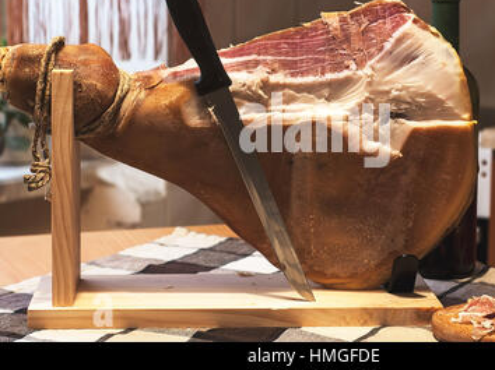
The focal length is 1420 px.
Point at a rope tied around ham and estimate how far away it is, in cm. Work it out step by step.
Location: (42, 120)
Endpoints: (35, 190), (55, 38)
Size in pixels = √((55 - 35)² + (190 - 38)²) = 153 px
Physical size ≈ 14.7 cm
Distance = focal length × physical size / size in pixels = 1420 × 14.7 / 153 = 136.4 cm
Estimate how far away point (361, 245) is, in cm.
138.5
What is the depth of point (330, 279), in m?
1.39
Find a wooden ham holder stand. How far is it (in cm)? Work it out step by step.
Location: (182, 291)
Endpoints: (53, 235), (425, 324)
Size in pixels = √((425 - 53)² + (324 - 235)²) = 382 px
Physical size ≈ 36.1 cm
Distance = focal length × physical size / size in pixels = 1420 × 36.1 / 382 = 134.2 cm
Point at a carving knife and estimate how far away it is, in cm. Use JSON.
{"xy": [228, 116], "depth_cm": 133.8}
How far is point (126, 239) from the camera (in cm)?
165.2
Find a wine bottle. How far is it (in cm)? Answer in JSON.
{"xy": [464, 233], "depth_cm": 152.3}
